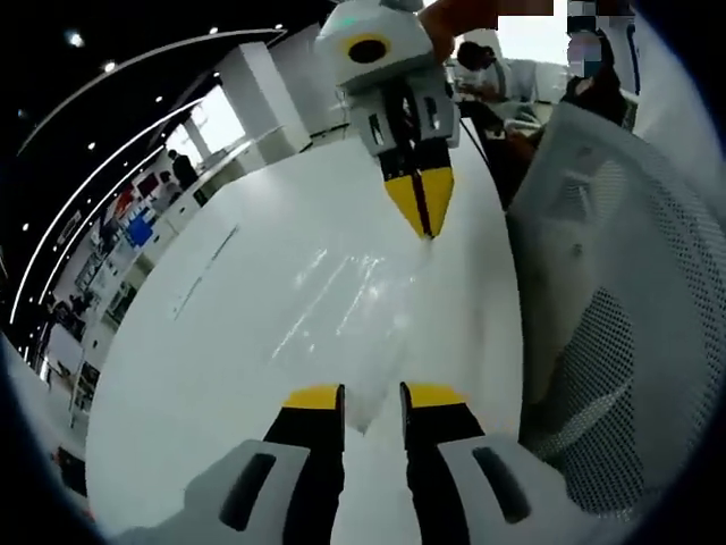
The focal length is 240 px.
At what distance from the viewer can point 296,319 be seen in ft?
0.89

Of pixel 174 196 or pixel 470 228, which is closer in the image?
pixel 470 228

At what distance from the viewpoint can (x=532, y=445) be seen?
0.367ft

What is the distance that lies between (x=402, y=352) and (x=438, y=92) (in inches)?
8.50

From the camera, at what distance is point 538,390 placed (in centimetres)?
14.1

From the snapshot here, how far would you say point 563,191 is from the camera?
0.529ft

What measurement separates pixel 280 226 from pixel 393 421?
40.1cm

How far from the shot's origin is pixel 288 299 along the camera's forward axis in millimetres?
300

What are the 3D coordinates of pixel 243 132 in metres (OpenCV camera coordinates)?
(-2.625, -2.924, 3.814)

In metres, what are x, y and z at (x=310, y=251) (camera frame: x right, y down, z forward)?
(-0.090, -0.034, 0.352)

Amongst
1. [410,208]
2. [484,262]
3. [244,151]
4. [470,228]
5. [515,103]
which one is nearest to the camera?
[410,208]

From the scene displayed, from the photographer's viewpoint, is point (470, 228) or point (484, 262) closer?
point (484, 262)

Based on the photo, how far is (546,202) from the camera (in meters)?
0.19

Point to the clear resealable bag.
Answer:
(360, 298)

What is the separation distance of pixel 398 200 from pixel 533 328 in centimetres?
16.5

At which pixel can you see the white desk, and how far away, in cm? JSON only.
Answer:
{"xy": [205, 374], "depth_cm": 25.9}

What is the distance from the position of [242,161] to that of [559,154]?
3334 millimetres

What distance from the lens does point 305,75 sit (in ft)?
10.38

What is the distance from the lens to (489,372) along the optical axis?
0.542 feet
